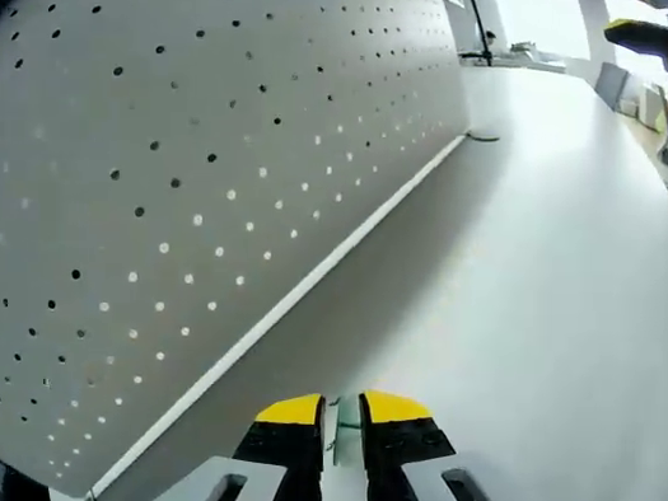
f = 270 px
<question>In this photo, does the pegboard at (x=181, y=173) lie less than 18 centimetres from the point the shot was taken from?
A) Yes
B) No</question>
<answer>A) Yes</answer>
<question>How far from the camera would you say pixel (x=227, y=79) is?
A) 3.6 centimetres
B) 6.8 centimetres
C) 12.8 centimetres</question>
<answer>C) 12.8 centimetres</answer>
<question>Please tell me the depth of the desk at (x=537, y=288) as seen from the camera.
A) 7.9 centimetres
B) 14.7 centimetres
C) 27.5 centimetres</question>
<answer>B) 14.7 centimetres</answer>
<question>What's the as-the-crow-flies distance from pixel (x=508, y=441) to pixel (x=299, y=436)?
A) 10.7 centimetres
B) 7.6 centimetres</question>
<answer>A) 10.7 centimetres</answer>
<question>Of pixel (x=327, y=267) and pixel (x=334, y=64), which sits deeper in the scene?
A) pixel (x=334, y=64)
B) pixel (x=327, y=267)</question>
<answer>B) pixel (x=327, y=267)</answer>
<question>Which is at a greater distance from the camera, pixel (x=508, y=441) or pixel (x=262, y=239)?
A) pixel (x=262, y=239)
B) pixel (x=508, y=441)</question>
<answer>A) pixel (x=262, y=239)</answer>
